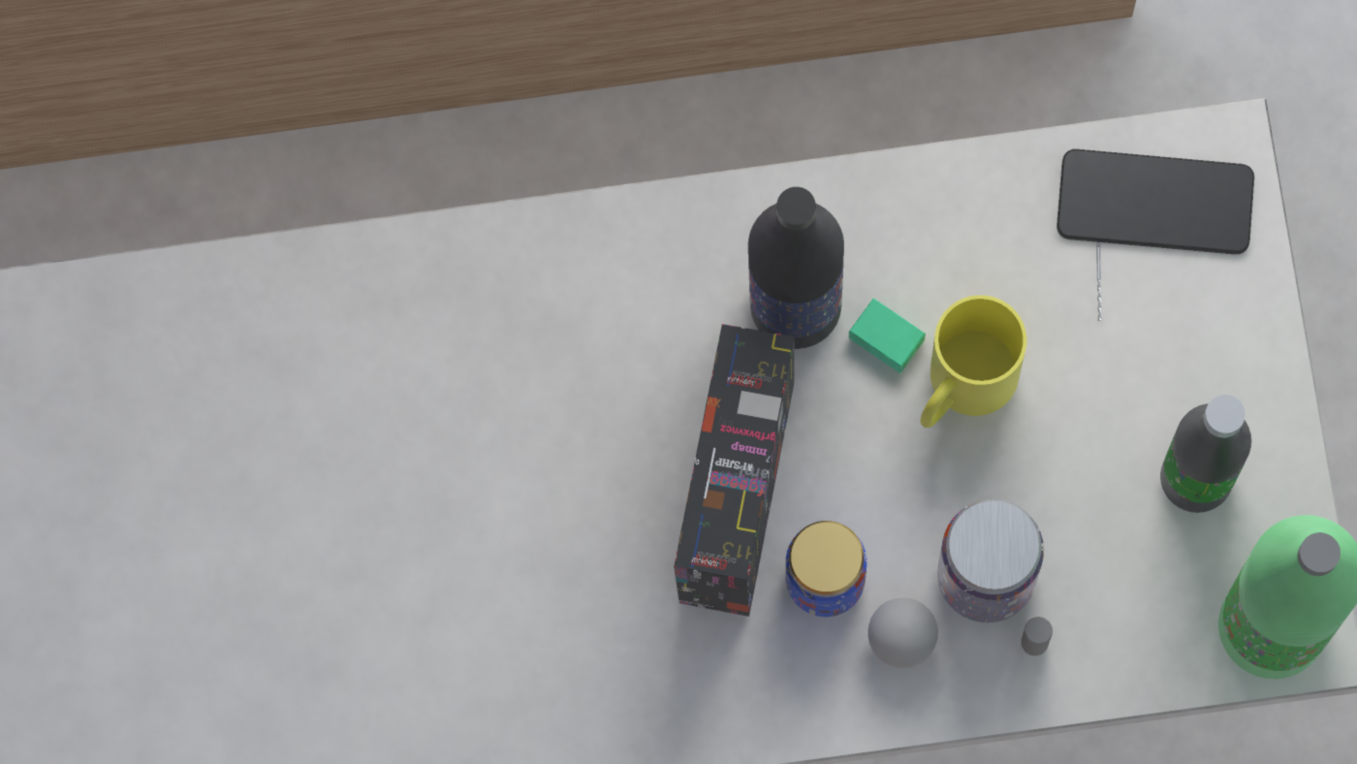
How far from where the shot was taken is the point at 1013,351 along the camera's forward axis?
11.111ft

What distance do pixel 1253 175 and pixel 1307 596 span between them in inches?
18.85

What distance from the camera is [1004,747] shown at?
13.690 feet

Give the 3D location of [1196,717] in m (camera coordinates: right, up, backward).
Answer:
(0.525, -0.340, -4.174)

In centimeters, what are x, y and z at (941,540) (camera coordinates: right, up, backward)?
(21.5, -13.0, -337.0)

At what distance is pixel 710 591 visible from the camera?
3.283 meters

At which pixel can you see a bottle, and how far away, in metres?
(796, 269), 3.206 metres

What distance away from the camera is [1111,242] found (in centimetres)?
342.1

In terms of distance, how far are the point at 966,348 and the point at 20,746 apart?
33.04 inches

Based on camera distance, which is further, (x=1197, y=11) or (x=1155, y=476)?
(x=1197, y=11)

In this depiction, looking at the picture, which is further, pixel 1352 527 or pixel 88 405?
pixel 1352 527

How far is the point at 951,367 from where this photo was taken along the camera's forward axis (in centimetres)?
339.9

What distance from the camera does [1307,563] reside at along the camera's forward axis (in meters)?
3.042

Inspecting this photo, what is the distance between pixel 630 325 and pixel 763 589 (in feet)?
0.816

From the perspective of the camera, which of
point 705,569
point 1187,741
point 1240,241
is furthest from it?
point 1187,741

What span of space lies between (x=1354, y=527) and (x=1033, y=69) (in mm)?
587

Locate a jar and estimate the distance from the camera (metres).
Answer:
[990,560], 3.235 metres

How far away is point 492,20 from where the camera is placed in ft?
13.406

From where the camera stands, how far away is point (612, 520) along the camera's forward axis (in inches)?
133.12
